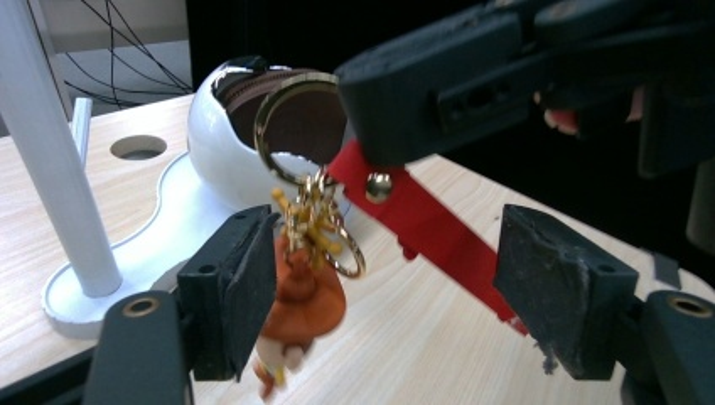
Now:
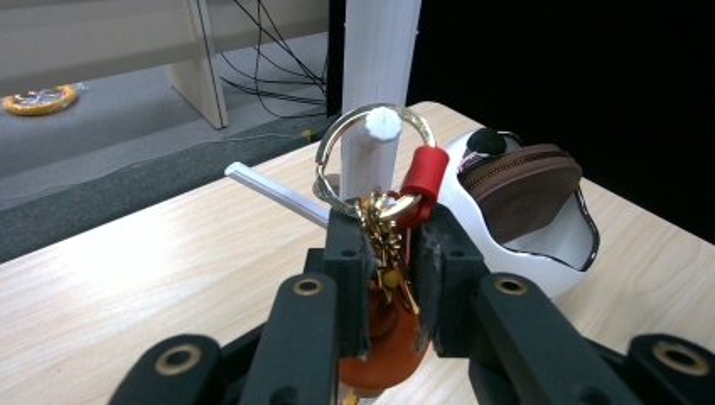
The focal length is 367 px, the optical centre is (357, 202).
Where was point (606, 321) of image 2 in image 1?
[392, 240]
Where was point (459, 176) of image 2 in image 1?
[215, 92]
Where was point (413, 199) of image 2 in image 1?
moved
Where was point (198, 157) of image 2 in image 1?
hidden
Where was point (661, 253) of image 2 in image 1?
[449, 189]
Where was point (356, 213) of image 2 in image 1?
moved
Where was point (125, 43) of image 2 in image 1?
out of view
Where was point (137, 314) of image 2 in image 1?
out of view
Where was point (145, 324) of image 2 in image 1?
out of view
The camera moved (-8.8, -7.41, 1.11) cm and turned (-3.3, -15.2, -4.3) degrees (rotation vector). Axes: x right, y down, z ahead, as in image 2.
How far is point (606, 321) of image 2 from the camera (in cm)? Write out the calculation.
In image 1: (392, 240)
Lens distortion: small
With the camera's turn undone = (392, 240) rotated by (3.3, 15.2, 4.3) degrees = (492, 227)
Disparity in x = 492 − 606 = -114 px
Pixels from centre = 492 − 357 = 135 px
Depth = (focal length × move right − pixels from centre × move ahead) ÷ disparity = (367 × (-8.8) − 135 × 1.11) ÷ (-114) = (-3229.6 − 149.85) ÷ (-114) = -3379.45 ÷ (-114) = 29.6 cm
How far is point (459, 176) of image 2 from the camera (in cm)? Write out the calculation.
In image 1: (215, 92)
Lens distortion: small
With the camera's turn undone = (215, 92) rotated by (3.3, 15.2, 4.3) degrees = (326, 69)
Disparity in x = 326 − 459 = -133 px
Pixels from centre = 326 − 357 = -31 px
Depth = (focal length × move right − pixels from centre × move ahead) ÷ disparity = (367 × (-8.8) − (-31) × 1.11) ÷ (-133) = (-3229.6 − (-34.41)) ÷ (-133) = -3195.19 ÷ (-133) = 24.0 cm
